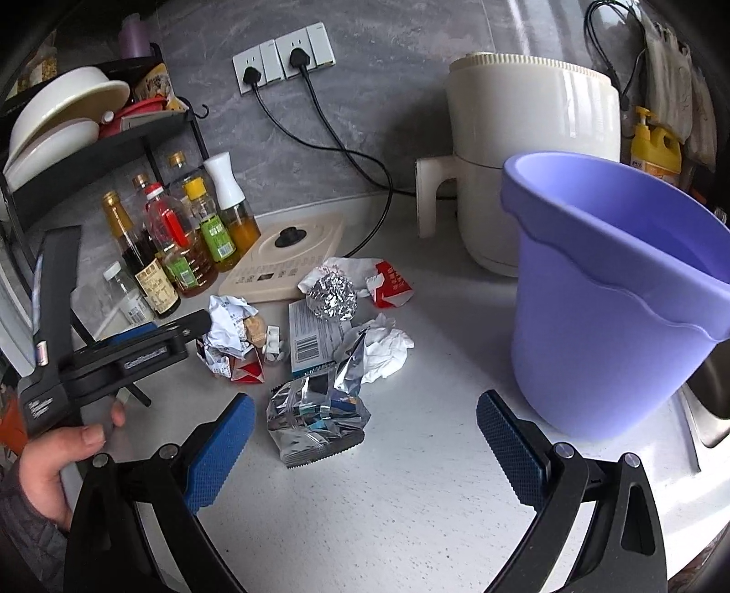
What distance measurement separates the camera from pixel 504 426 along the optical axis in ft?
0.267

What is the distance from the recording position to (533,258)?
127 millimetres

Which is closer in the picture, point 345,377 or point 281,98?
point 345,377

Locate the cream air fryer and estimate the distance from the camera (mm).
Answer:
(524, 106), 165 mm

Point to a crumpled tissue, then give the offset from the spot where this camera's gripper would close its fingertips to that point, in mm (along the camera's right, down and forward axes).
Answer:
(383, 351), offset (15, -4, 104)

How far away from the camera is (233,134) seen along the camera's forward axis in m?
0.405

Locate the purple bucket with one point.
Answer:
(607, 292)

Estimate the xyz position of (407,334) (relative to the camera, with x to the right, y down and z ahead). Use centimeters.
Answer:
(4.2, 2.2, 27.5)

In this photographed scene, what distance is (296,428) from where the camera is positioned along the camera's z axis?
0.574ft

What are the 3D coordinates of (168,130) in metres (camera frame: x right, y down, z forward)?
(-0.380, -0.352, 0.352)

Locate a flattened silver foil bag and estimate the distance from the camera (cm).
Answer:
(315, 415), 17.3 cm

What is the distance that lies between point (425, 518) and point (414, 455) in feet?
0.163

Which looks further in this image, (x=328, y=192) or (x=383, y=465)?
(x=328, y=192)

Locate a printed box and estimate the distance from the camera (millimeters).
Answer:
[310, 338], 267 millimeters

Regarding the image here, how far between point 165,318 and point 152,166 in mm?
355

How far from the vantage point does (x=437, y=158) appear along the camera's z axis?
0.299 meters

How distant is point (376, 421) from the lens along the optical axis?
21.2cm

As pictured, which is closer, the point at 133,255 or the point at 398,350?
the point at 398,350

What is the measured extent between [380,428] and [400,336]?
0.081 meters

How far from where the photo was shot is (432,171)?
0.993 feet

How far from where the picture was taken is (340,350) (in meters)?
0.242

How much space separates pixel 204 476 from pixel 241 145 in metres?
0.543
